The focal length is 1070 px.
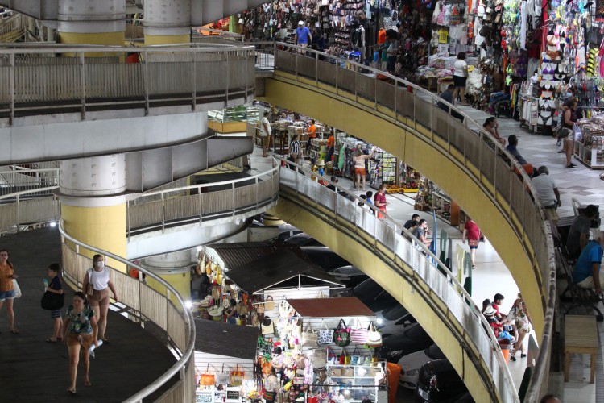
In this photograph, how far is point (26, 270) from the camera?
18.2 meters

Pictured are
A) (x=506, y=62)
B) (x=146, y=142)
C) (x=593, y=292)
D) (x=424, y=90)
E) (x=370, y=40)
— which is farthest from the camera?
(x=370, y=40)

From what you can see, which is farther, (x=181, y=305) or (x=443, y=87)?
(x=443, y=87)

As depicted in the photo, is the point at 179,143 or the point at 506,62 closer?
the point at 179,143

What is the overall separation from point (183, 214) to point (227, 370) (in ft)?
17.6

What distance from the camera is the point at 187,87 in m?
18.8

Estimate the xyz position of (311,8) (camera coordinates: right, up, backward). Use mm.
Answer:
(377, 7845, -43625)

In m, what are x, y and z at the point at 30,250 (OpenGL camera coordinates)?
(-4.96, -0.89, -19.58)

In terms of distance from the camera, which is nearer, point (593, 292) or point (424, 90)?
point (593, 292)

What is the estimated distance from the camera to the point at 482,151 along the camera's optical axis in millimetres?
19266

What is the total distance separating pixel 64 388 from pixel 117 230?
7441 millimetres

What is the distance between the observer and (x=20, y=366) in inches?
540

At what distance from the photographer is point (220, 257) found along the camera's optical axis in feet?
93.0

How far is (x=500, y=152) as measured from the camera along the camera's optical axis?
1831 centimetres

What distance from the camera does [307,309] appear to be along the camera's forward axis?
23922mm

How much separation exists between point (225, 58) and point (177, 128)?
166cm

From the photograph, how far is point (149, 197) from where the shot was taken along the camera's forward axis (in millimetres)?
27281

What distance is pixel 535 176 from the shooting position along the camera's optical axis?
19031 mm

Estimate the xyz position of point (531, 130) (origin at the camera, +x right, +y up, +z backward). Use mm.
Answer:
(5557, 1722, -25922)

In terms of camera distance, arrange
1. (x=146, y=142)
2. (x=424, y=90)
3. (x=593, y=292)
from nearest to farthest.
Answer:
1. (x=593, y=292)
2. (x=146, y=142)
3. (x=424, y=90)

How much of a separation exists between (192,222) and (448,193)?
704 cm

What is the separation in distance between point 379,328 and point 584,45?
29.3ft

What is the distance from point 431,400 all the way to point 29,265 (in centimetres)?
929
